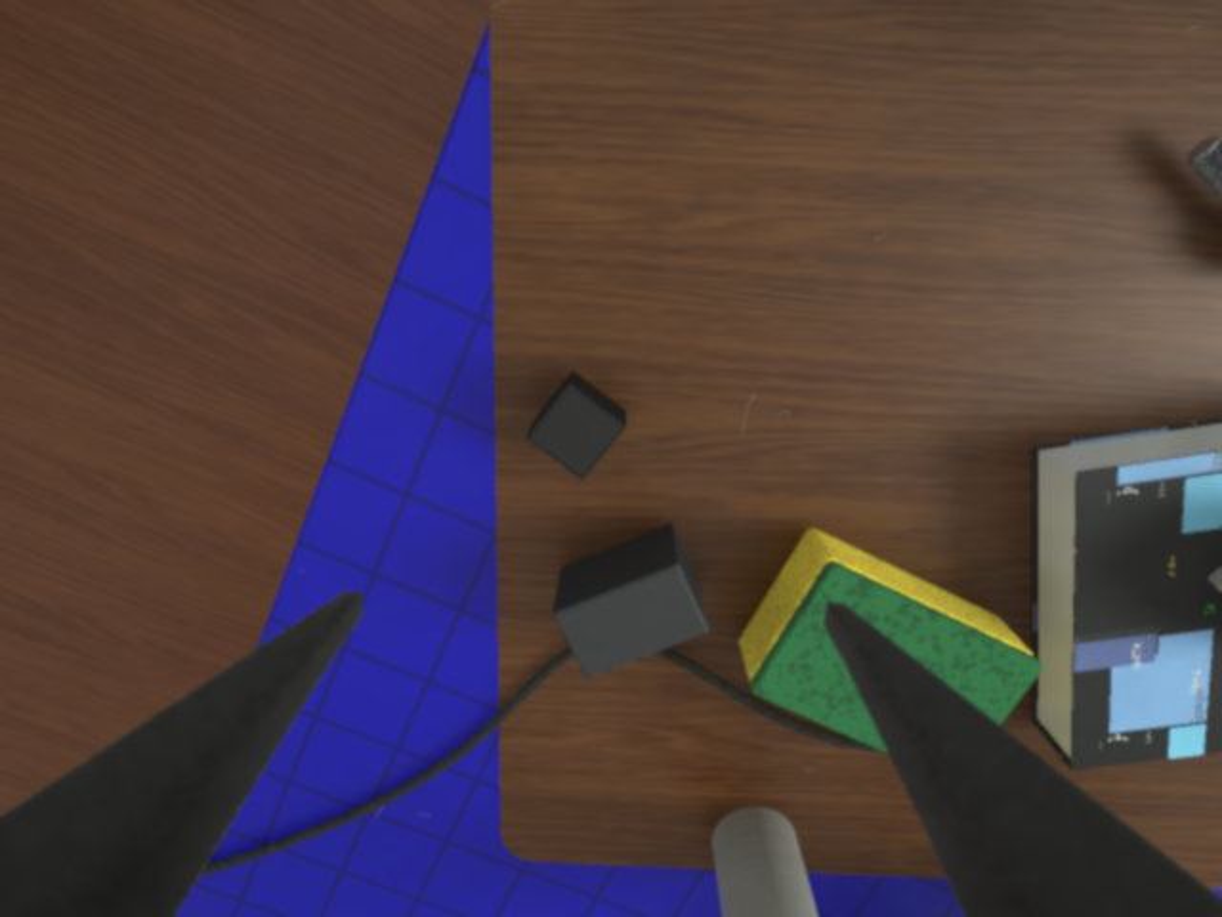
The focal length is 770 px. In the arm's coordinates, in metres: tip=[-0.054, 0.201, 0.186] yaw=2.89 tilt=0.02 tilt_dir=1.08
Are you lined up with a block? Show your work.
Block: at (629, 600)
Where the gripper would land: (607, 434)
Offset right in the picture ≈ 0.009 m
Offset up in the picture ≈ -0.049 m
Picture right, in the arm's axes = (cos(yaw), sin(yaw)) = (cos(2.89), sin(2.89)) = (-0.969, 0.249)
Picture up, in the arm's axes = (-sin(yaw), cos(yaw)) = (-0.249, -0.969)
Move = offset right × picture right + offset up × picture up = 0.009 × (-0.969, 0.249) + (-0.049) × (-0.249, -0.969) = (0.003, 0.050) m
New position = tip + move = (-0.054, 0.201) + (0.003, 0.050) = (-0.051, 0.251) m
Length of the move = √(0.003² + 0.050²) = 0.050 m
Lined up (within 0.02 m)? 0.050 ≥ 0.02, so no
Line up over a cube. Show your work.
Cube: at (577, 425)
Where the gripper would land: (607, 434)
Offset right in the picture ≈ -0.011 m
Offset up in the picture ≈ 0.011 m
Picture right, in the arm's axes = (cos(yaw), sin(yaw)) = (cos(2.89), sin(2.89)) = (-0.969, 0.249)
Picture up, in the arm's axes = (-sin(yaw), cos(yaw)) = (-0.249, -0.969)
Move = offset right × picture right + offset up × picture up = -0.011 × (-0.969, 0.249) + 0.011 × (-0.249, -0.969) = (0.008, -0.013) m
New position = tip + move = (-0.054, 0.201) + (0.008, -0.013) = (-0.046, 0.188) m
Length of the move = √(0.008² + (-0.013)²) = 0.015 m
Already lined up (within 0.02 m)? 0.015 < 0.02, so yes
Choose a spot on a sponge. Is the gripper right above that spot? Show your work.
Sponge: at (894, 606)
Where the gripper would land: (607, 434)
Offset right in the picture ≈ 0.103 m
Offset up in the picture ≈ -0.050 m
Picture right, in the arm's axes = (cos(yaw), sin(yaw)) = (cos(2.89), sin(2.89)) = (-0.969, 0.249)
Picture up, in the arm's axes = (-sin(yaw), cos(yaw)) = (-0.249, -0.969)
Move = offset right × picture right + offset up × picture up = 0.103 × (-0.969, 0.249) + (-0.050) × (-0.249, -0.969) = (-0.087, 0.074) m
New position = tip + move = (-0.054, 0.201) + (-0.087, 0.074) = (-0.141, 0.275) m
Length of the move = √((-0.087)² + 0.074²) = 0.114 m
Lined up (within 0.02 m)? 0.114 ≥ 0.02, so no
